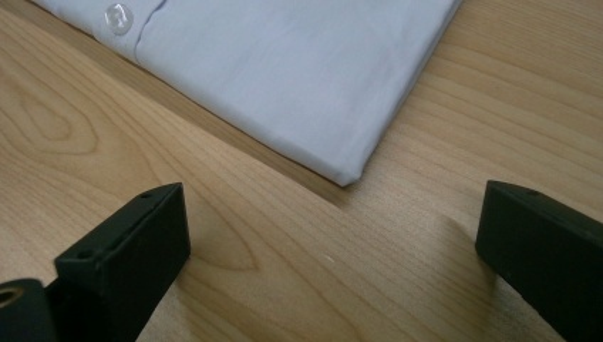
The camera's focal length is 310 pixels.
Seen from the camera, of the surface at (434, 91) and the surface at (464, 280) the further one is the surface at (434, 91).
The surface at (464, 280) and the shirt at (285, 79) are 87 millimetres apart.
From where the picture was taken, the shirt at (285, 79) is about 109 millimetres away.
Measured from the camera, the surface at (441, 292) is 92 millimetres away.
